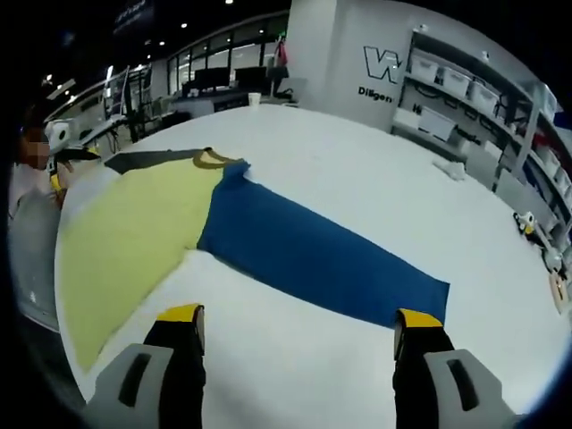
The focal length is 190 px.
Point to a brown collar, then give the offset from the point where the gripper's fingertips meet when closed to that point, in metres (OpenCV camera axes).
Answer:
(213, 159), offset (-0.190, -0.194, 0.234)

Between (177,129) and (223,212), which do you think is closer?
(223,212)

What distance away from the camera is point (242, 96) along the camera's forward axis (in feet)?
6.460

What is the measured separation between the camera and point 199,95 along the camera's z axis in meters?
1.911

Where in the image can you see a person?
[31, 206]

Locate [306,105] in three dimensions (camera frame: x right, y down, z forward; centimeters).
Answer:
(12.9, -158.7, 216.8)

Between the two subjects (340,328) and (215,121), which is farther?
(215,121)

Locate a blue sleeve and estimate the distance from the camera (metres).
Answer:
(322,255), 0.211 metres

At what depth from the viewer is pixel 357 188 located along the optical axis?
33.0 cm

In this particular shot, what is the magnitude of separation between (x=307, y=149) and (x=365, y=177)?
16.3 cm

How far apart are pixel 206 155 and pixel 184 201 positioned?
17.0cm

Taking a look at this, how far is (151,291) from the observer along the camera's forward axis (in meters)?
0.150

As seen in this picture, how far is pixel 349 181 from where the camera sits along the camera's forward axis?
1.128 feet

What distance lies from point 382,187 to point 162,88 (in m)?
7.082

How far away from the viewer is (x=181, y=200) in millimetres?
257

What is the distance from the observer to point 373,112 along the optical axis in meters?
1.990

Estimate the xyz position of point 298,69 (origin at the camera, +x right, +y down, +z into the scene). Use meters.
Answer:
(0.022, -2.050, 1.890)

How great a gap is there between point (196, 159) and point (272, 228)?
0.901 feet

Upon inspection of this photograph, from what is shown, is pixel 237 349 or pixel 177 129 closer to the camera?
pixel 237 349

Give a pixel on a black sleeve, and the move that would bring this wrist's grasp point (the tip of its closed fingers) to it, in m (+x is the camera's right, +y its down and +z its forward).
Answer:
[147,159], offset (-0.413, -0.230, 0.246)

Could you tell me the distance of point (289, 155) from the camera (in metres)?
0.407
